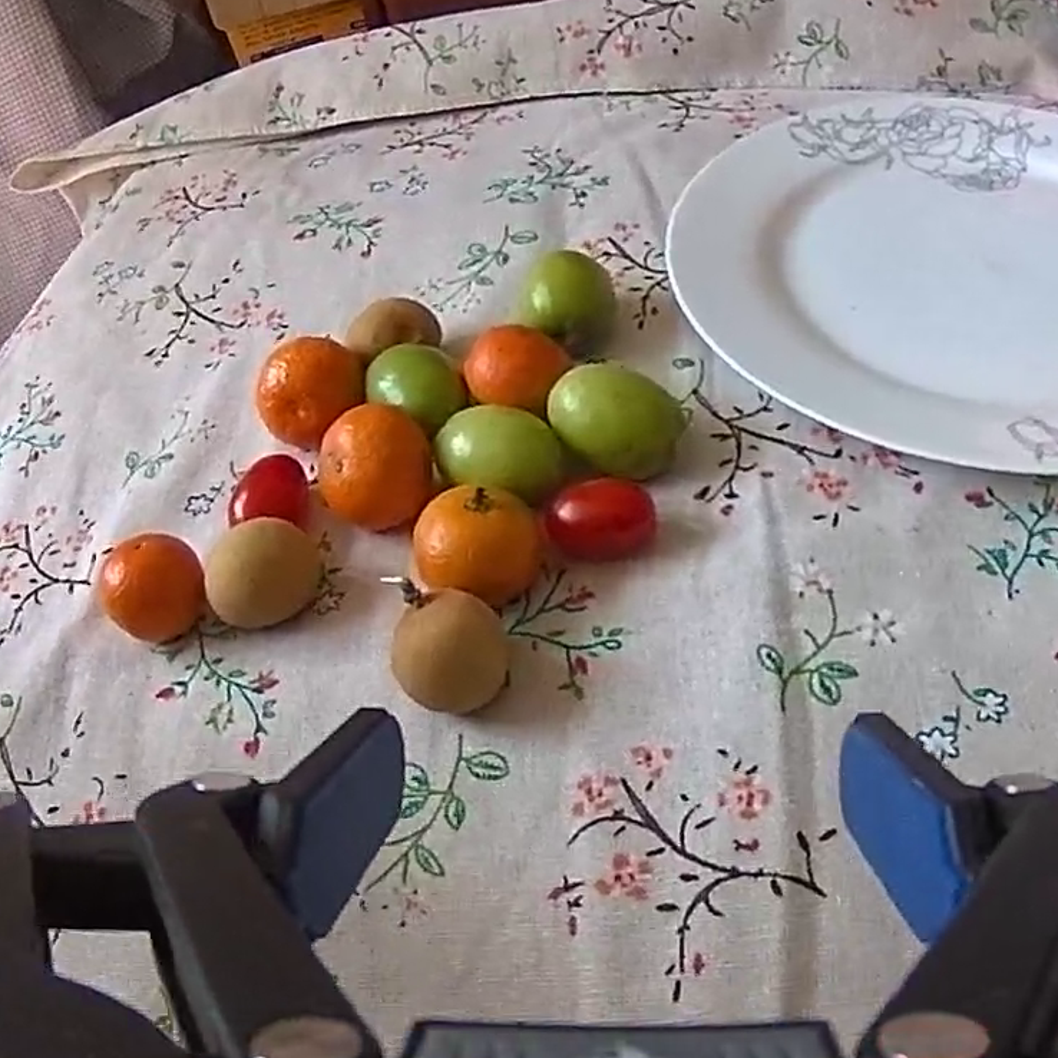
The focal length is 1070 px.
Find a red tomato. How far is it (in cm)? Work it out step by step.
Location: (604, 516)
Edges: (544, 519), (655, 519)
Span in the image = 655 - 544 = 111 px
Physical span: about 2.8 cm
Depth = focal length * physical span / span in the image = 1070 * 2.8 / 111 = 27.0 cm
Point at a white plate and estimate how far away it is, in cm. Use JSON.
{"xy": [971, 283], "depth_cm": 32.1}
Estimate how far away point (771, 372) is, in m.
0.283
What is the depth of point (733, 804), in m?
0.213
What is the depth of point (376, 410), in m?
0.278
